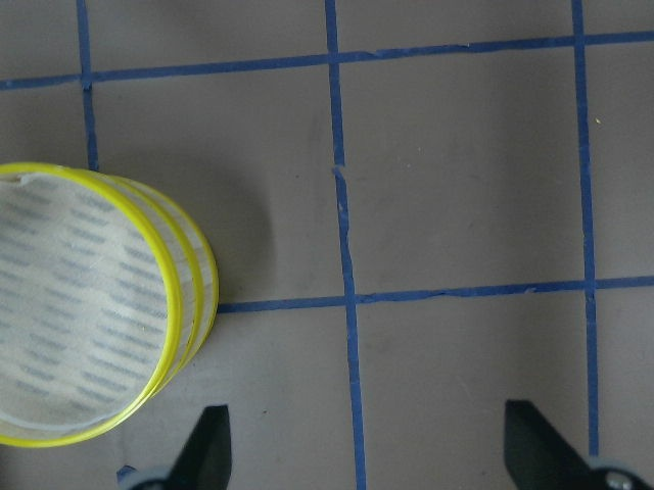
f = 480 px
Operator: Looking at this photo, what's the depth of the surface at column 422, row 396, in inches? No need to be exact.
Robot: I'd say 19 inches.
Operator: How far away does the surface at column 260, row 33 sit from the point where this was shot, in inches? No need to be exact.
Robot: The camera is 18 inches from the surface at column 260, row 33.
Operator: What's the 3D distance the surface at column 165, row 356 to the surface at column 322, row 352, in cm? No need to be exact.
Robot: Approximately 17 centimeters.
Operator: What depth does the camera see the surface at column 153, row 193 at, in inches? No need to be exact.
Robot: Depth: 17 inches.
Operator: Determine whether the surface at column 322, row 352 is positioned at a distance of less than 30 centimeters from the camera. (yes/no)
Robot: No.
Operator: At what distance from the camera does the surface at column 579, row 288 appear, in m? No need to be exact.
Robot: Estimated at 0.47 meters.
